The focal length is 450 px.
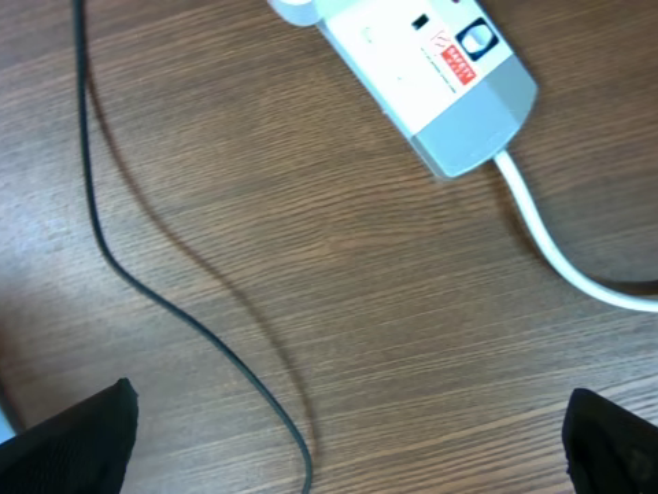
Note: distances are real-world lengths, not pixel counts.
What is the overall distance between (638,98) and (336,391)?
232 mm

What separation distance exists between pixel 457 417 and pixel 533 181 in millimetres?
142

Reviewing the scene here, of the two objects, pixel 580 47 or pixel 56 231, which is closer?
pixel 580 47

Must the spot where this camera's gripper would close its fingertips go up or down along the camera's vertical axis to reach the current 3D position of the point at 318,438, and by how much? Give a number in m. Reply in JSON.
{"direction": "down", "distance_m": 0.078}

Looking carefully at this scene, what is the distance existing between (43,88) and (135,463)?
0.219m

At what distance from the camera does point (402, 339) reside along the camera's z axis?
0.827 feet

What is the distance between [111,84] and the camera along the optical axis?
24.3 centimetres

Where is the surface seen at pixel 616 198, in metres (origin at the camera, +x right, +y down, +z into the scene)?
(0.158, -0.027, 0.236)

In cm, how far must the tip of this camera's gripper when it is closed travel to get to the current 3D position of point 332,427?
18.1

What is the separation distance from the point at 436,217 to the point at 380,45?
0.093 m

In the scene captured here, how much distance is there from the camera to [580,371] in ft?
0.819

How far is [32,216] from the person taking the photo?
25.4 centimetres

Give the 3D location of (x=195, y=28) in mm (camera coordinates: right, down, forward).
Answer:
(-70, -115, 237)

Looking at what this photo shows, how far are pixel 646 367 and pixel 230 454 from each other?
0.816ft

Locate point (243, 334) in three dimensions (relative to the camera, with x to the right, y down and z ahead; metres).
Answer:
(-0.048, 0.050, 0.256)

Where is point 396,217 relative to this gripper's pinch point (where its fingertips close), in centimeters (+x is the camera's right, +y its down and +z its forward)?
(3.3, -5.1, 14.9)

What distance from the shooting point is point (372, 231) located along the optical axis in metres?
0.245

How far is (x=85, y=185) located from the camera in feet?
0.821

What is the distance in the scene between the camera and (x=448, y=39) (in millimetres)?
206

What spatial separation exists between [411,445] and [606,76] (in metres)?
0.233

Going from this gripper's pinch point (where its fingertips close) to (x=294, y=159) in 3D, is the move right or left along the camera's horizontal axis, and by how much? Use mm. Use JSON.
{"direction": "left", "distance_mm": 23}

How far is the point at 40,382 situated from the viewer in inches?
10.47

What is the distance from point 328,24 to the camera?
208 millimetres
